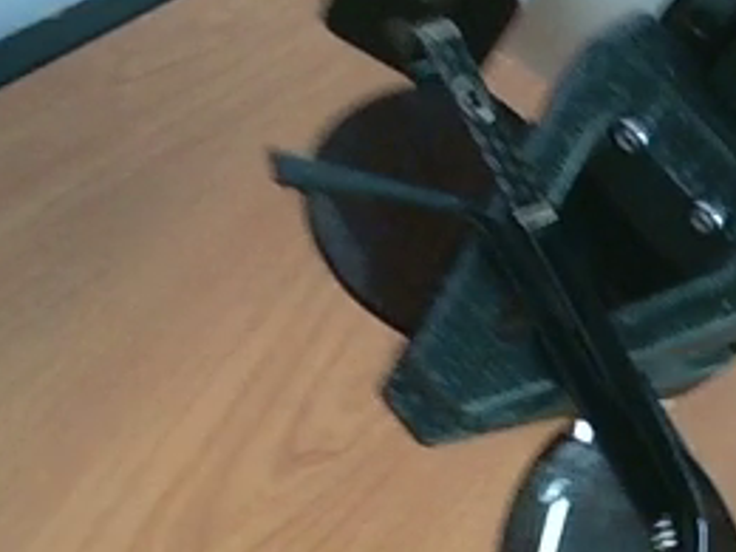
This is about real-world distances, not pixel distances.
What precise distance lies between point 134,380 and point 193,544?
65 mm

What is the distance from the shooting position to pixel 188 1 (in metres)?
0.54

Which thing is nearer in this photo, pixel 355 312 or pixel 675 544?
pixel 675 544

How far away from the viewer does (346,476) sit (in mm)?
404

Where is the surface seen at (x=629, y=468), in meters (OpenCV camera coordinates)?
(0.046, 0.033, 0.190)

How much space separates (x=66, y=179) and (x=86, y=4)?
0.12 meters

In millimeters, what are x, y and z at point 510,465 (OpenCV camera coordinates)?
(56, 74, 430)

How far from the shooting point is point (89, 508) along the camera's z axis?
36.4 centimetres

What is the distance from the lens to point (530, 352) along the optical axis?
0.20m

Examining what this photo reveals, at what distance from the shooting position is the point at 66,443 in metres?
0.38

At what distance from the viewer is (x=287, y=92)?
52.5 centimetres

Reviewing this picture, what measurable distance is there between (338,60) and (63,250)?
0.19 meters

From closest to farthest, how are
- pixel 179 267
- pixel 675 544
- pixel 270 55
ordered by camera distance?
1. pixel 675 544
2. pixel 179 267
3. pixel 270 55

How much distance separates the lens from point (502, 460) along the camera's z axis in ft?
1.42

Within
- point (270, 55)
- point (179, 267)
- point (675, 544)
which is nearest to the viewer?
point (675, 544)

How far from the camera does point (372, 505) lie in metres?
0.40

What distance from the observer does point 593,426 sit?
0.19m

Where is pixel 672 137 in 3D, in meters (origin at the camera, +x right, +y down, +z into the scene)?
(0.058, -0.027, 0.209)

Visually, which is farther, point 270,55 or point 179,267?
point 270,55

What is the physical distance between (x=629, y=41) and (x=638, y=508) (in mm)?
90

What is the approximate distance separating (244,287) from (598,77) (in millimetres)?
253

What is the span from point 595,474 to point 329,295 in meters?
0.27
